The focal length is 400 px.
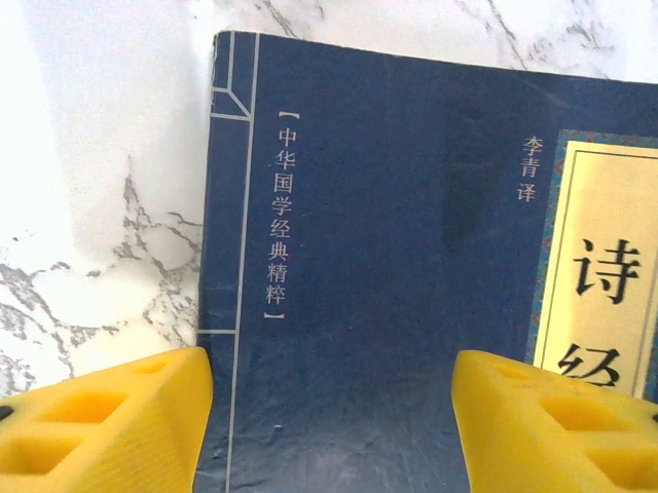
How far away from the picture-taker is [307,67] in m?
0.084

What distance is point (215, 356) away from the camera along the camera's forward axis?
0.291 feet

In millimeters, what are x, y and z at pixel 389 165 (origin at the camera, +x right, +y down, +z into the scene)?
(14, -17, 89)

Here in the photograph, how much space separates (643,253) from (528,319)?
0.032 meters

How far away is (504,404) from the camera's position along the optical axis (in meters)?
0.069

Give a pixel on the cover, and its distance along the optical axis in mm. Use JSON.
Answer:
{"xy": [391, 257], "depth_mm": 92}

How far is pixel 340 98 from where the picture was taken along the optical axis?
0.280ft

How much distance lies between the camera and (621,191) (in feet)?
0.312

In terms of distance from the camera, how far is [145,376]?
0.076m

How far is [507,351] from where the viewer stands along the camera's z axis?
0.097 m

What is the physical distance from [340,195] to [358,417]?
5.3 centimetres

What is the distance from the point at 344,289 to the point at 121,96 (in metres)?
0.067

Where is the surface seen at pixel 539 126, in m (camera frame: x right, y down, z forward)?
(0.049, -0.027, 0.092)

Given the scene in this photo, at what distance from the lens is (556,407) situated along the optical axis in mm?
70

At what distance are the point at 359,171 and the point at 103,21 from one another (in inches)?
2.57
